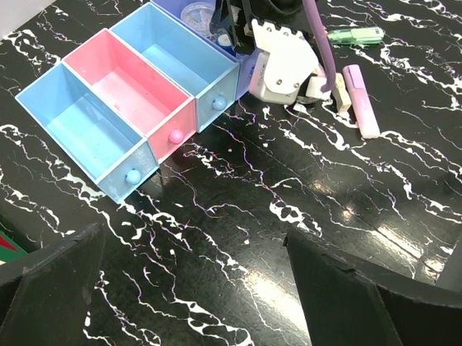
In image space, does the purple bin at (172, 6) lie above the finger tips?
Yes.

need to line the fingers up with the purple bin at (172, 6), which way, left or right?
Easy: left.

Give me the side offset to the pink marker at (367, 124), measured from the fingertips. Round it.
About 23 centimetres to the right.

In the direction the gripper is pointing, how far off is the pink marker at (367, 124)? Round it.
That'd be 27 centimetres.

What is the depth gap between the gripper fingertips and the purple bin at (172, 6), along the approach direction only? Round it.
Roughly 43 centimetres.

